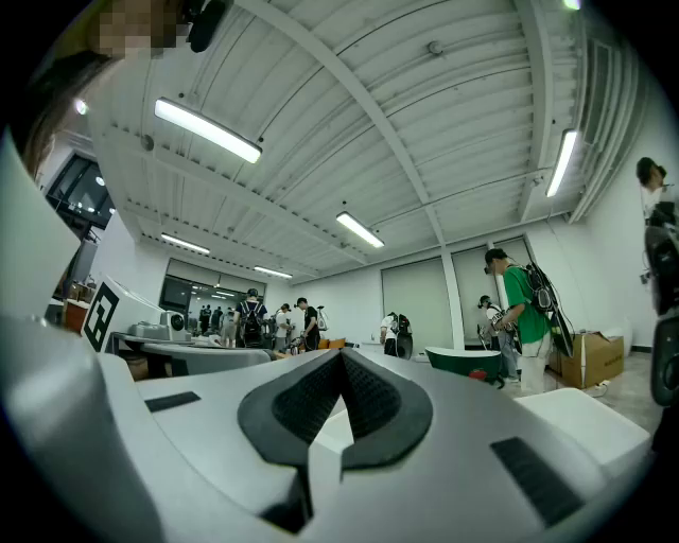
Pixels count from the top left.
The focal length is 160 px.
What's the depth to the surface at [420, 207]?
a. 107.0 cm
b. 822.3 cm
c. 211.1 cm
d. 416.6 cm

c. 211.1 cm

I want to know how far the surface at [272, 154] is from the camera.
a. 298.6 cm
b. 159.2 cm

b. 159.2 cm

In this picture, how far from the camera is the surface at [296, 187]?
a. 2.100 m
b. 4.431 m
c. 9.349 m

a. 2.100 m

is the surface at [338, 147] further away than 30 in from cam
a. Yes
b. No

a. Yes

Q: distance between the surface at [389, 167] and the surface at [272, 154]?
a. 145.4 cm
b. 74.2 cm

a. 145.4 cm

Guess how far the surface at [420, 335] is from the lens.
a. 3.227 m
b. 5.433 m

a. 3.227 m

